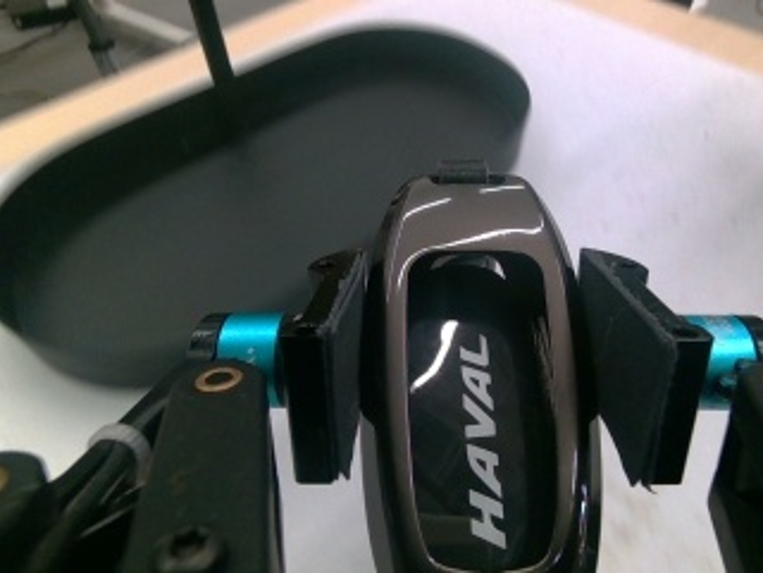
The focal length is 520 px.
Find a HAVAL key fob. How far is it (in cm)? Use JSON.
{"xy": [480, 447], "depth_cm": 8.9}
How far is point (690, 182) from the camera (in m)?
0.307
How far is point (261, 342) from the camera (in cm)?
8.2
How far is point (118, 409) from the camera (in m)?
0.205
